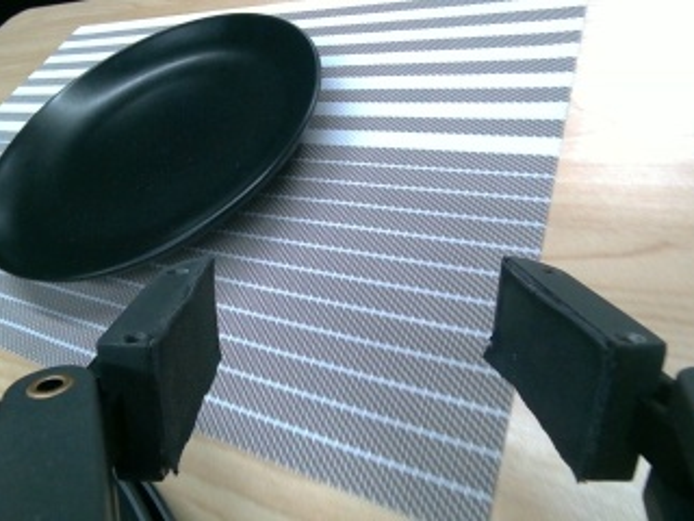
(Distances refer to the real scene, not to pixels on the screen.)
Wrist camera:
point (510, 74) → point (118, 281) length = 224 mm
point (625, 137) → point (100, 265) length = 234 mm
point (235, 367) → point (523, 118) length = 170 mm
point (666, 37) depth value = 228 mm
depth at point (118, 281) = 231 mm
